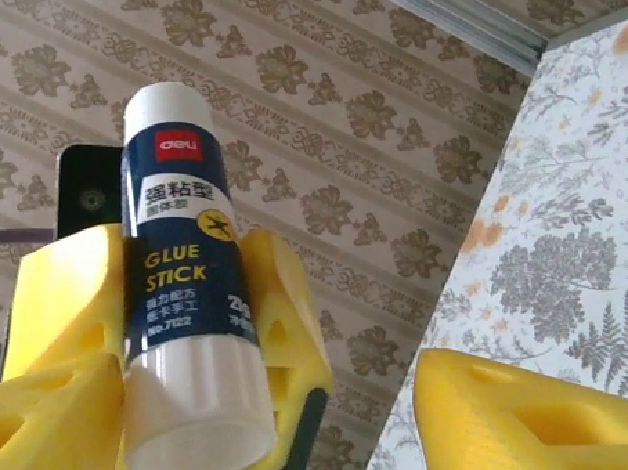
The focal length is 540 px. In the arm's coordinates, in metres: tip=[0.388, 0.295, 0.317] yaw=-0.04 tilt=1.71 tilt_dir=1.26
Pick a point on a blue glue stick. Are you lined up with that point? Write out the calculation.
Blue glue stick: at (179, 256)
Spot straight below the gripper: (269, 378)
Error right in the picture ≈ 0.010 m, after correcting for the viewing angle (in raw pixels, the point is left of the landing spot)
Error up in the picture ≈ 0.008 m
Picture right, in the arm's axes = (cos(yaw), sin(yaw)) = (cos(-0.04), sin(-0.04)) = (0.999, -0.040)
Picture up, in the arm's axes = (-sin(yaw), cos(yaw)) = (0.040, 0.999)
Move = error right · picture right + error up · picture up = 0.010 · (0.999, -0.040) + 0.008 · (0.040, 0.999) = (0.010, 0.008) m
New position = tip + move = (0.388, 0.295) + (0.010, 0.008) = (0.398, 0.303) m
Length of the move = √(0.010² + 0.008²) = 0.013 m
Lined up (within 0.02 m)? 0.013 < 0.02, so yes
